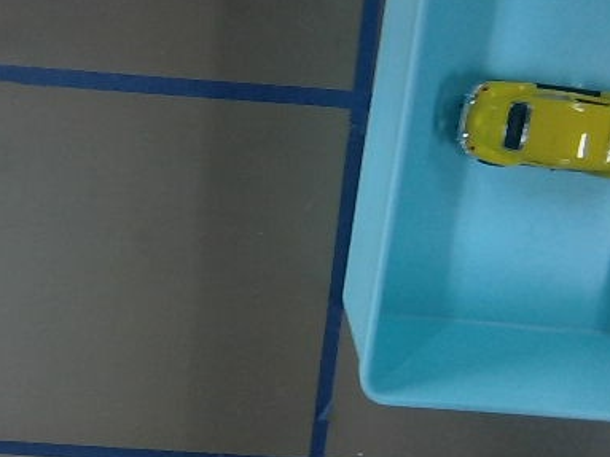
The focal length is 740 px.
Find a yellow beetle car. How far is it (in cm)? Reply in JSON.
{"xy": [515, 121], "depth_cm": 39.5}
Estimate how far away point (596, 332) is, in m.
0.458
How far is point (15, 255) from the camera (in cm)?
45.2
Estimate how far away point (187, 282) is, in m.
0.456
